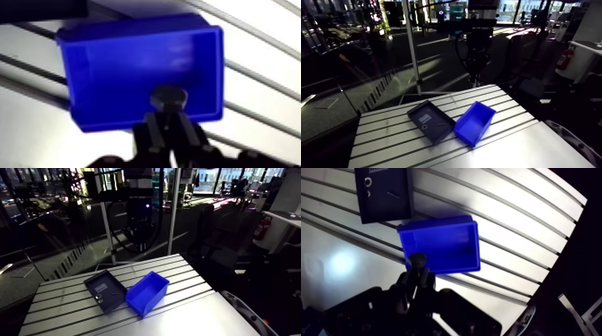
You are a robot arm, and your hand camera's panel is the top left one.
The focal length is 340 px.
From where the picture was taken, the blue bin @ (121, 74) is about 0.407 m away.
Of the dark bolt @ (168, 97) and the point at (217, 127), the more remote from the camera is the point at (217, 127).
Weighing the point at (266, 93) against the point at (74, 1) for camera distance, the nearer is the point at (74, 1).
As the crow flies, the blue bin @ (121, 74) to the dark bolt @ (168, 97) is 0.243 m.
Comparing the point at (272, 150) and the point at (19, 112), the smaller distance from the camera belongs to the point at (19, 112).
